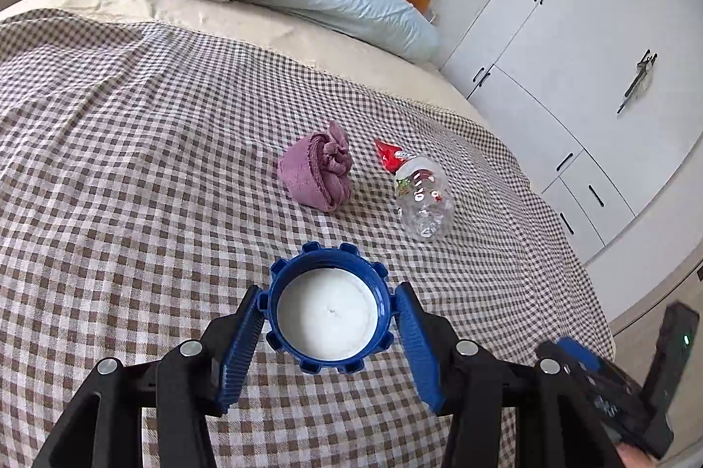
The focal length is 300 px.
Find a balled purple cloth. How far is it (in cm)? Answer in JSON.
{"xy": [318, 174], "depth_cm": 26.3}
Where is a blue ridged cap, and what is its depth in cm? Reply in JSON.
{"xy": [328, 307], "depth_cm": 11.9}
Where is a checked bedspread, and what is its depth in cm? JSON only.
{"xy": [114, 191], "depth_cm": 17.6}
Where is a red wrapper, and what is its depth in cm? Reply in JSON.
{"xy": [387, 154], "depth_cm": 40.8}
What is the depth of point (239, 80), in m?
0.397
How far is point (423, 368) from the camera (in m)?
0.075
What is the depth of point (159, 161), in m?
0.214
